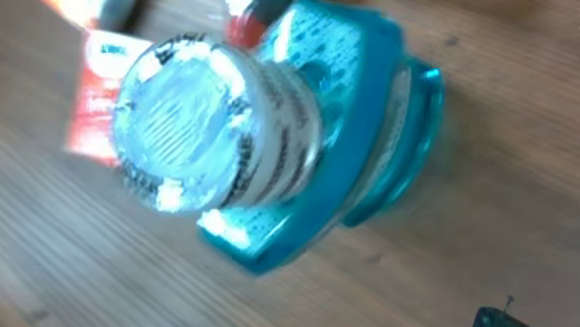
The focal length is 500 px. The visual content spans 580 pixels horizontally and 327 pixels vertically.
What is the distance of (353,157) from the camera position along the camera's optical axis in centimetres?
12.3

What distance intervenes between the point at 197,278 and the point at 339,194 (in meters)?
0.182

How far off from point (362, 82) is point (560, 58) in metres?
0.137

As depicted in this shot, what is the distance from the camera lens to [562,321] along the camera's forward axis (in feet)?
0.729

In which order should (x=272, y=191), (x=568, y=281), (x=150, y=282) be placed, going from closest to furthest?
(x=272, y=191), (x=568, y=281), (x=150, y=282)

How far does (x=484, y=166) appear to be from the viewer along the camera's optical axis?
9.06 inches

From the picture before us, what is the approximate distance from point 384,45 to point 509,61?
4.85 inches

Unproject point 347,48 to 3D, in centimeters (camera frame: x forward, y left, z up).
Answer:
(12.3, -1.3, 2.8)

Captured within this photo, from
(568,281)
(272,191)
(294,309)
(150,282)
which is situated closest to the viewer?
(272,191)

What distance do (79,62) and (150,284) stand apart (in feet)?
0.491

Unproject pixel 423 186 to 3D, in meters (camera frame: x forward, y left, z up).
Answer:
(0.239, -0.060, -0.010)

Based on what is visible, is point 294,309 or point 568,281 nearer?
point 568,281

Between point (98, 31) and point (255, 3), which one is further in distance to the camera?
point (98, 31)

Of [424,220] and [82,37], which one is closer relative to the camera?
[424,220]

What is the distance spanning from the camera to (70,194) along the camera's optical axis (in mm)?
319

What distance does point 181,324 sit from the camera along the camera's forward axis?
0.290m

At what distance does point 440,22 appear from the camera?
23.5 centimetres

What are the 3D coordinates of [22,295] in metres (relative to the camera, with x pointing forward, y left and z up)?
(0.338, 0.190, -0.094)

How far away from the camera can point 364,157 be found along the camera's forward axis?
0.125m

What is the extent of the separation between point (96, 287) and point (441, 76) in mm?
239

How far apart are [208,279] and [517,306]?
6.00 inches

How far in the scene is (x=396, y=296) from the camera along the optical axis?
24.6 centimetres

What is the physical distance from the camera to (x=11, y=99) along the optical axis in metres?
0.337
